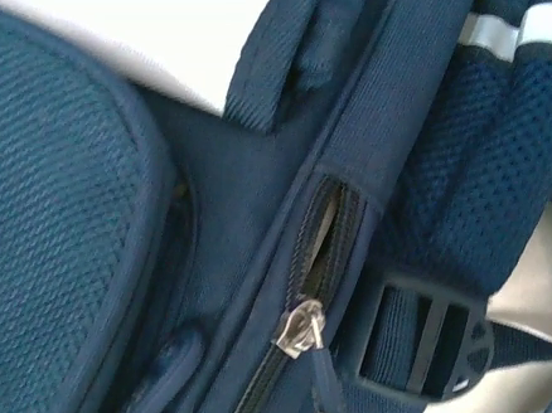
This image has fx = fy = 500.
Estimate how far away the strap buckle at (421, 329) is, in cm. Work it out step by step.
Physical span ≈ 3.2 cm
Endpoints: (394, 397), (440, 284)
Span in the image = √((440 - 394)² + (397 - 284)²) = 122 px
Distance from the camera = focal length × physical span / span in the image = 500 × 3.2 / 122 = 13.1 cm
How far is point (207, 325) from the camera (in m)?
0.115
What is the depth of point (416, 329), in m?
0.127
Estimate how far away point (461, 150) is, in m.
0.135
